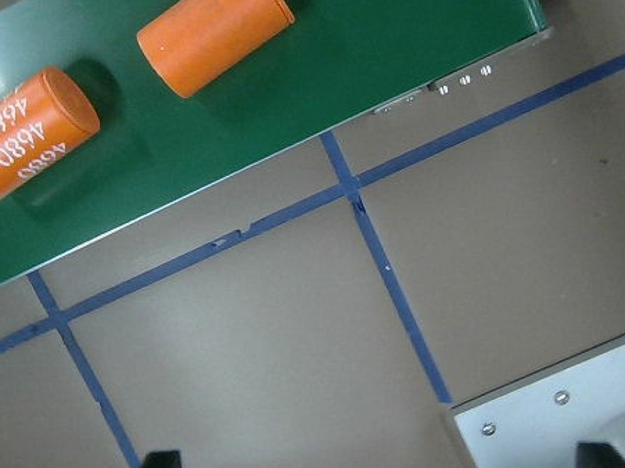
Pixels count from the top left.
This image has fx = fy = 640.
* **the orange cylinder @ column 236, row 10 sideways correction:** left 2.5 in
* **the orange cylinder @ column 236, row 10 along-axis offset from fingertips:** 8.5 in
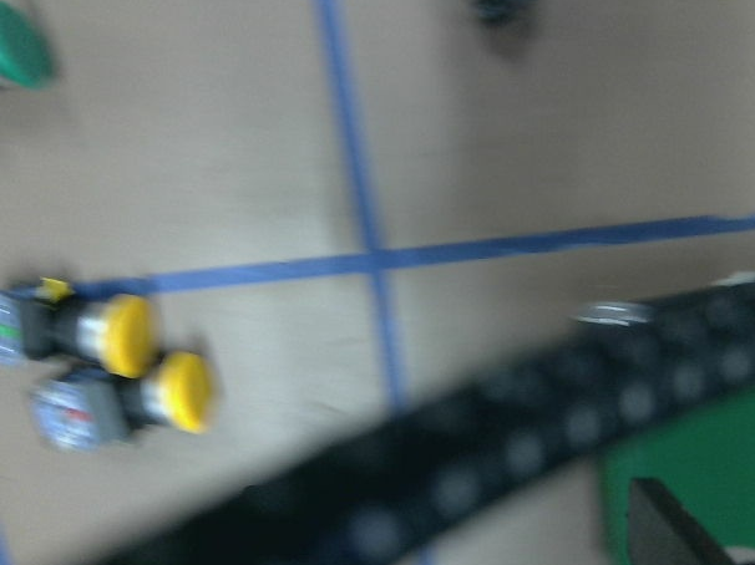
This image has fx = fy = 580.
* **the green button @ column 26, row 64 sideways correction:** left 7.0 in
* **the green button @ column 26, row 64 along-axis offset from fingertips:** 4.3 in
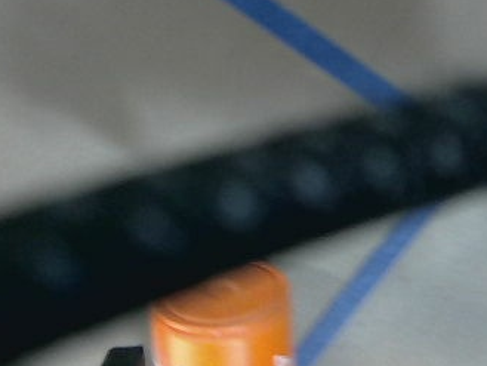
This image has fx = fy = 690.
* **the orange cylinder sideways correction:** left 1.4 in
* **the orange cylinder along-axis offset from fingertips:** 2.2 in
